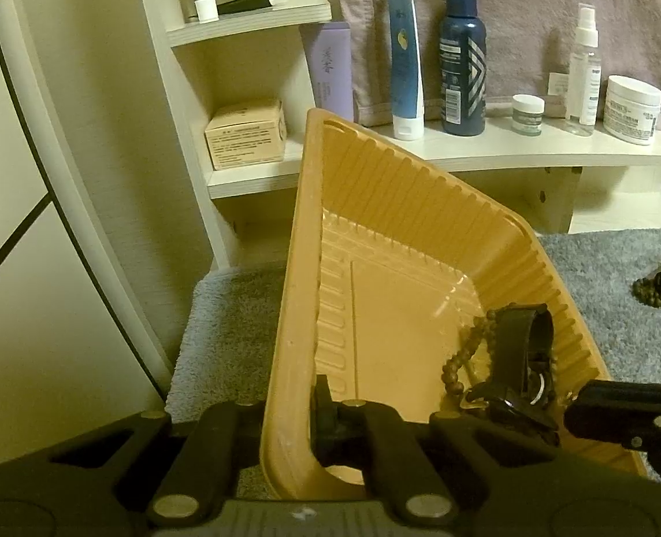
Q1. Is the spot at [306, 386] less than 29 cm from the camera? Yes or no?
A1. yes

Q2. Looking at this photo, what's the depth of the spot at [327, 536] in centimetres? Tell me briefly.
A2. 5.2 cm, roughly.

Q3. Distance of the spot at [83, 308] from the lens in centimetres? Tell me briefly.
A3. Close to 41.0 cm.

Q4. Which object has the greater depth, the spot at [7, 232] or the spot at [136, 239]? Tell me briefly.
A4. the spot at [136, 239]

Q5. Let me know the depth of the spot at [641, 314]. Report lengths in centimetres. Tell me briefly.
A5. I'd estimate 30.1 cm.

Q6. Measure the spot at [306, 386] to the spot at [136, 239], straight line. Report lengths in centimetres. Tell me briefly.
A6. Around 42.2 cm, point to point.

Q7. Compute the norm of the vector from the spot at [83, 308] to the spot at [101, 478]. Report lengths in centimetres. Tell me briefly.
A7. I get 41.9 cm.

